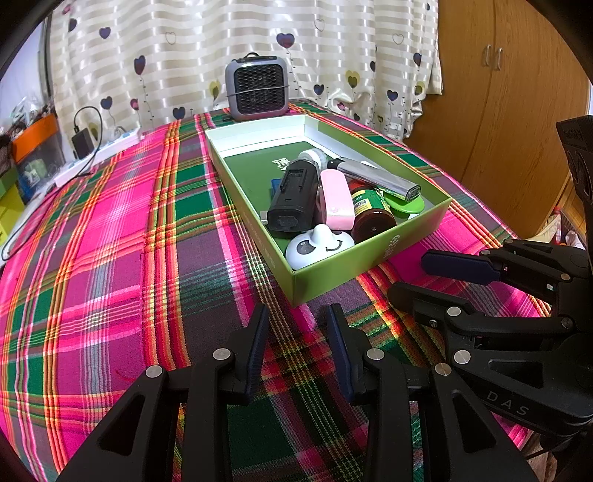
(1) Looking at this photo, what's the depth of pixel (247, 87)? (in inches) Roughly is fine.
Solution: 13 inches
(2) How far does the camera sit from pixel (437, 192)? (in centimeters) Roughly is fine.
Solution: 16 centimeters
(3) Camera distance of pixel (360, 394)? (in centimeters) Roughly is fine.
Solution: 6 centimeters
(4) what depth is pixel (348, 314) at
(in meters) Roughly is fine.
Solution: 0.13 meters
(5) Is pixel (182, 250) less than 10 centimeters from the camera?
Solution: No
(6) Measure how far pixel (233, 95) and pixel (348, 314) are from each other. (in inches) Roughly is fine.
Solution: 16 inches
